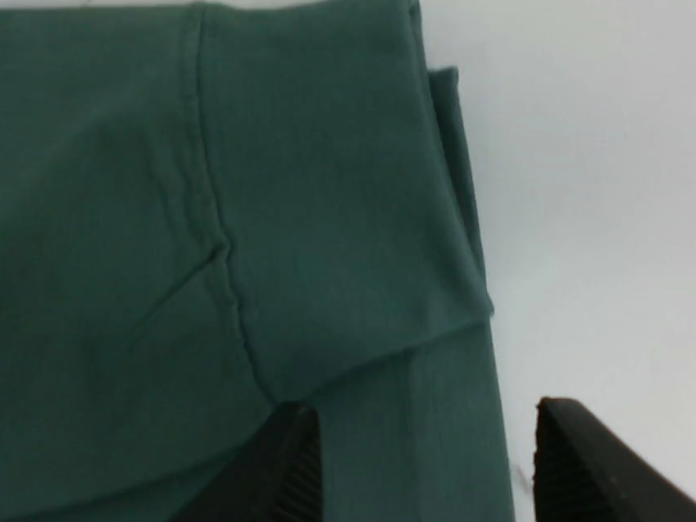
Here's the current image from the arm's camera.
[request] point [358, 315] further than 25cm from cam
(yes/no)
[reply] no
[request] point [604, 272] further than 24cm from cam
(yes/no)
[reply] no
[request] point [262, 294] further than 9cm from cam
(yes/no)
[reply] yes
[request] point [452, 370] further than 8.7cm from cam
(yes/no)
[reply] yes
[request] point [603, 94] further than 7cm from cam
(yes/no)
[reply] yes
